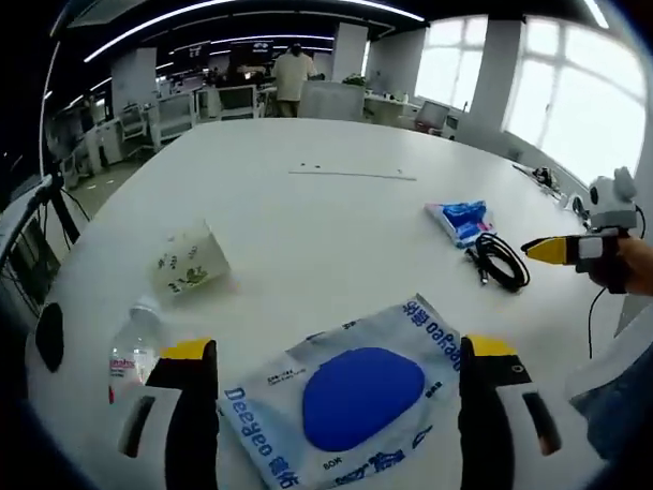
Relative to the camera, the surface at (454,71) sits at a depth of 2.350 metres.
The distance between the camera and the blue-white pouch at pixel (352,400) comes out to 0.143 metres.
From where the picture was taken, the surface at (238,134) is about 0.646 metres away.
The direct distance between the blue-white pouch at pixel (352,400) and the surface at (369,317) works out to 0.079 metres.
The distance between the camera and the surface at (447,140) comes out to 0.941 metres.
